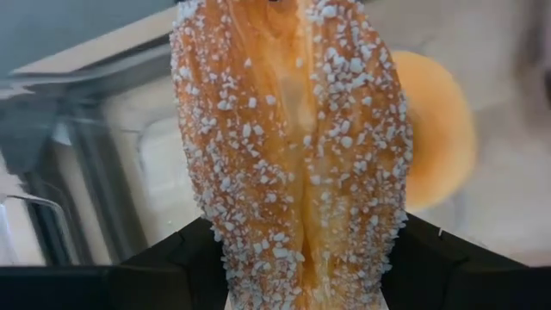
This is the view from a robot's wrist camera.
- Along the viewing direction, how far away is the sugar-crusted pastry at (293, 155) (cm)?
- roughly 6.5 cm
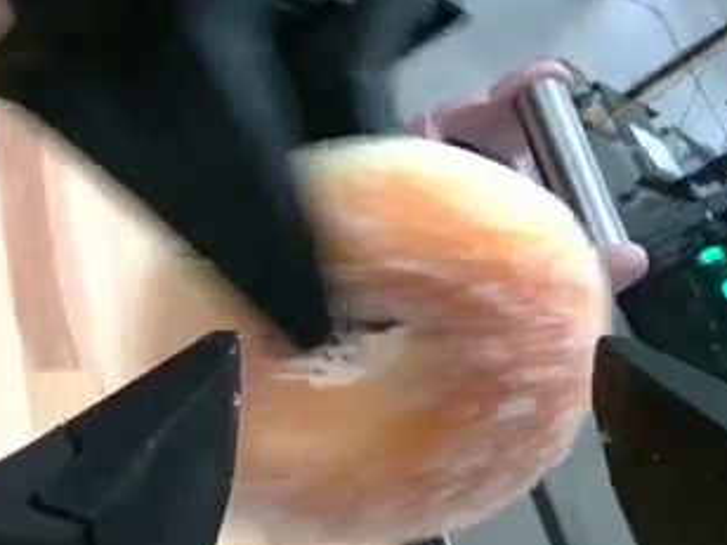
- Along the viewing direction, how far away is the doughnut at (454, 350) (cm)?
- roughly 13.3 cm
